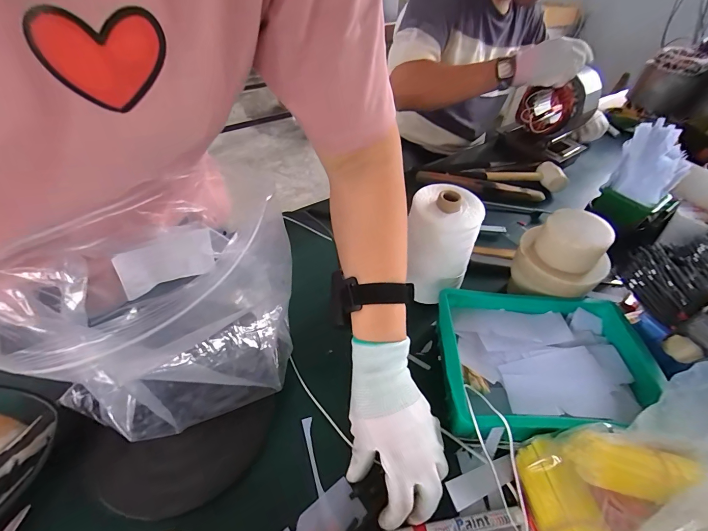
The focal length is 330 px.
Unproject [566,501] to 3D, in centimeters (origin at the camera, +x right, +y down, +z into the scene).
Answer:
(19.9, 22.0, 30.7)

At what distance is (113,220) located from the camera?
272mm

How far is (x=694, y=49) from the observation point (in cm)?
85.9

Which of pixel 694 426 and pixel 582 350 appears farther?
pixel 582 350

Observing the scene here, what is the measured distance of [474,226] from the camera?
41.9 cm

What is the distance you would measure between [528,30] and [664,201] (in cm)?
72.1

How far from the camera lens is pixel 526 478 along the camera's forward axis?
334mm

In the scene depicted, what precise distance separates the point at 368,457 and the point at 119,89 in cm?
36.5

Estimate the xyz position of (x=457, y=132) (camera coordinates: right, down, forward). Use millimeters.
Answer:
(301, -387, 952)

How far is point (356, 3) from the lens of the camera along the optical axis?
0.22 m

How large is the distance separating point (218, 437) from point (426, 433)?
0.23 metres

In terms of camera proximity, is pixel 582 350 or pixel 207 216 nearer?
pixel 207 216

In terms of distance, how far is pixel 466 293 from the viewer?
0.45 meters

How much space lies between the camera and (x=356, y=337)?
1.132ft

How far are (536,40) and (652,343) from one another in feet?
3.07

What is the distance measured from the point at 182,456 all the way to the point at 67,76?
0.35 meters

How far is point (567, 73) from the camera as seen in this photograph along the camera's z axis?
26.23 inches

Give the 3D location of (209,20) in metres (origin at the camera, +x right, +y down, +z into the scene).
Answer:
(-0.081, -0.137, 0.184)

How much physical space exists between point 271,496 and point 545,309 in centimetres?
39.8

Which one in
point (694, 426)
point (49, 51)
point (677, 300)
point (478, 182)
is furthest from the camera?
point (478, 182)

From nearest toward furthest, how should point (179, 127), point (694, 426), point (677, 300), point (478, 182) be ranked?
point (179, 127)
point (694, 426)
point (677, 300)
point (478, 182)

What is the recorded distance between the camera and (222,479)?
0.34 metres

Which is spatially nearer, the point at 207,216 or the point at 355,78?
the point at 355,78
